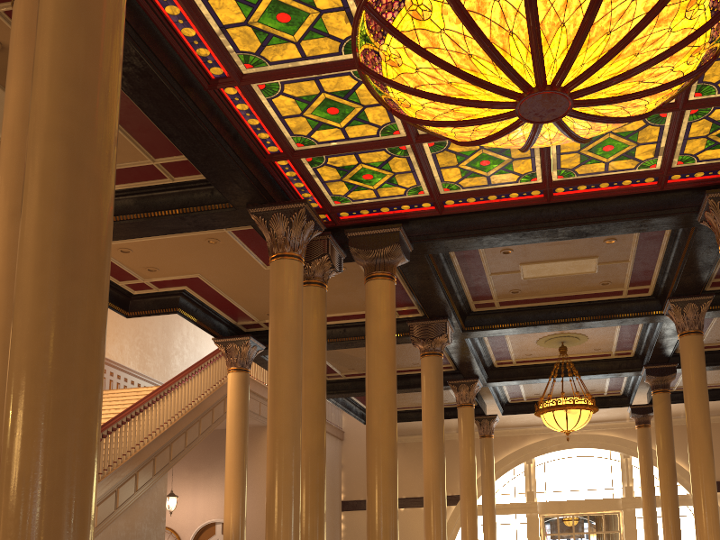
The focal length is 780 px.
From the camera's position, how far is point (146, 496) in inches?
536

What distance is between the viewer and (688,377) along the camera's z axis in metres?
11.0

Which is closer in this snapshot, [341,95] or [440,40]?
[440,40]

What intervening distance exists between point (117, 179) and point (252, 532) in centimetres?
1213

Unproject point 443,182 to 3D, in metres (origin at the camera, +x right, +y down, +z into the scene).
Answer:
(0.90, -0.93, 8.79)

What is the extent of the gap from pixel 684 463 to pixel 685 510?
144 centimetres

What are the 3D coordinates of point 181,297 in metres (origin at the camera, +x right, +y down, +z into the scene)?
(-2.60, 0.43, 11.98)

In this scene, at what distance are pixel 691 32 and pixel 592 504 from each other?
1908 centimetres

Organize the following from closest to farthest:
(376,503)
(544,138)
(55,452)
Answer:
(55,452) < (544,138) < (376,503)

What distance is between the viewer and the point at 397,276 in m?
11.3

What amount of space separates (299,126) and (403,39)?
6.35 ft

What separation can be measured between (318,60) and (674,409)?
18.2 metres

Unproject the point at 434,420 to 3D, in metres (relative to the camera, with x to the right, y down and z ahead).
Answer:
(1.16, 2.27, 11.77)

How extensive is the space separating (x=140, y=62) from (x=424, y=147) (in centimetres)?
283

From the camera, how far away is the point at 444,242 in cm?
954

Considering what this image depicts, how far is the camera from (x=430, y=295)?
1125cm

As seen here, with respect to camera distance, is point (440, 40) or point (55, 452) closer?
point (55, 452)

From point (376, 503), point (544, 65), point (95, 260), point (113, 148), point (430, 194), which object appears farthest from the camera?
point (430, 194)

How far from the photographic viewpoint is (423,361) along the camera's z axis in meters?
12.2

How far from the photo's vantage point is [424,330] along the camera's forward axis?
40.0 feet

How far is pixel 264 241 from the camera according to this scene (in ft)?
33.8

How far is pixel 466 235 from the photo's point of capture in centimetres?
943

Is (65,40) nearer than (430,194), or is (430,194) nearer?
(65,40)
